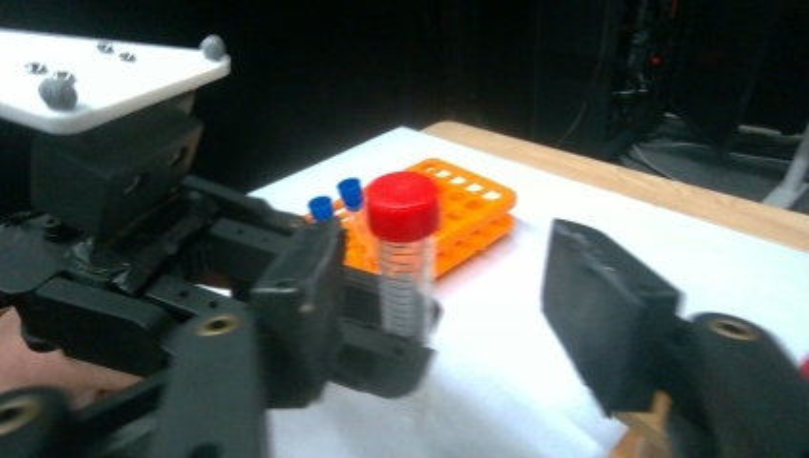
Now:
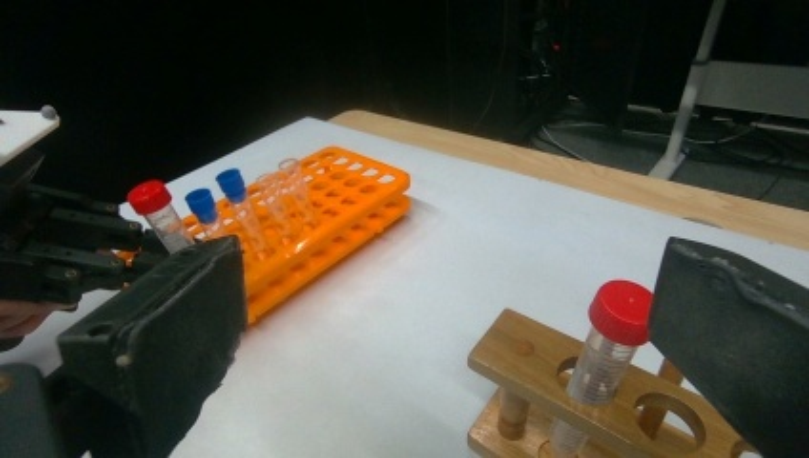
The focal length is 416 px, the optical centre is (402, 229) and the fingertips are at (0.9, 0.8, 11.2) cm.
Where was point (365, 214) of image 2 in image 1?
[469, 230]
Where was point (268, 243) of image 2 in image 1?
[374, 252]
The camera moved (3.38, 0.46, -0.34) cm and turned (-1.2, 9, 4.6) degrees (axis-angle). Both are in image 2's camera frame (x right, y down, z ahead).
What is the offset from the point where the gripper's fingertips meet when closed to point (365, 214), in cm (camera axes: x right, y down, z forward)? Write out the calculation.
In image 1: (469, 230)
Lens distortion: small
With the camera's turn undone = (469, 230) rotated by (1.2, -9, -4.6) degrees = (403, 219)
Disparity in x = 403 - 365 = 38 px
Pixels from centre = 403 - 402 = 1 px
Depth = (focal length * move right - pixels from centre * move ahead) / disparity = (416 * 3.38 - 1 * (-0.34)) / 38 = (1406.08 - (-0.34)) / 38 = 1406.42 / 38 = 37.0 cm
Right of the camera = (x - centre x) * depth / focal length = (365 - 402) * 37.0 / 416 = -3.3 cm
Down from the camera = (y - centre y) * depth / focal length = (214 - 229) * 37.0 / 416 = -1.3 cm
Offset = (right, down, depth) - fingertips = (-3.3, -1.3, 37.0) - (0.9, 0.8, 11.2) = (-4.2, -2.1, 25.8) cm
Would closing now pinch that exact spot? no
